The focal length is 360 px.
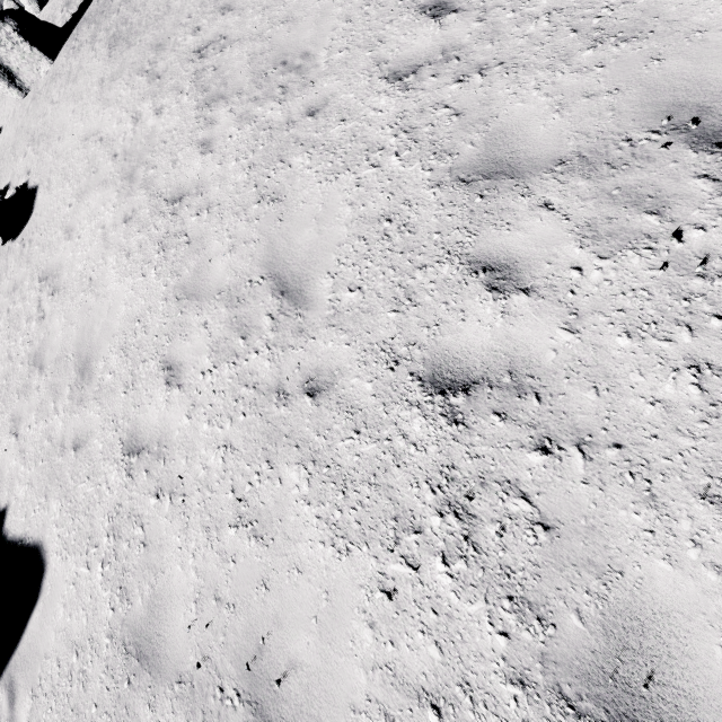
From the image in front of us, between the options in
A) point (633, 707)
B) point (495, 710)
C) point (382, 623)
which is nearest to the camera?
point (633, 707)

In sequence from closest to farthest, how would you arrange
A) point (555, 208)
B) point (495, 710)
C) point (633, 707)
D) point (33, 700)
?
point (633, 707) < point (495, 710) < point (555, 208) < point (33, 700)

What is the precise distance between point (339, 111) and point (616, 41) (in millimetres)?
3164

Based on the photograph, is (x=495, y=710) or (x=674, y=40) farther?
(x=674, y=40)

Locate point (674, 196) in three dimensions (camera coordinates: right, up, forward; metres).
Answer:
(2.47, 1.29, 2.84)

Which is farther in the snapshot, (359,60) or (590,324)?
(359,60)

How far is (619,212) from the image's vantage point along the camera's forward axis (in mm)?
2969

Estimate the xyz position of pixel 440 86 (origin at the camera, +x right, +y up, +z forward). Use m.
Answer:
(0.94, 3.25, 4.28)

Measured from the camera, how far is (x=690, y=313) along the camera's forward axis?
2547mm

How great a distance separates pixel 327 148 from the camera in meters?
4.81

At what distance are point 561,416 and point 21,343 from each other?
9669mm

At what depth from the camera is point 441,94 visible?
4.23m

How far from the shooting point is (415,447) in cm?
305

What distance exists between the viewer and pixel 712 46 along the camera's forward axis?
312 centimetres

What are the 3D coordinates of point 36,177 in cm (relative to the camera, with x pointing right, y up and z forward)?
(-930, 526, 1035)

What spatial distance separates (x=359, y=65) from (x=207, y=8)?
6228 millimetres

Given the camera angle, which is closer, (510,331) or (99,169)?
(510,331)

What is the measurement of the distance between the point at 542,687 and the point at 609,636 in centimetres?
52

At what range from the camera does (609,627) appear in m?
2.19

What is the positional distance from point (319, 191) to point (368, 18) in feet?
10.2

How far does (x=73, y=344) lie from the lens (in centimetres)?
632

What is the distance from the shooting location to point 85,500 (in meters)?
4.85

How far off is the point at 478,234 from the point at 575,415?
1.84m
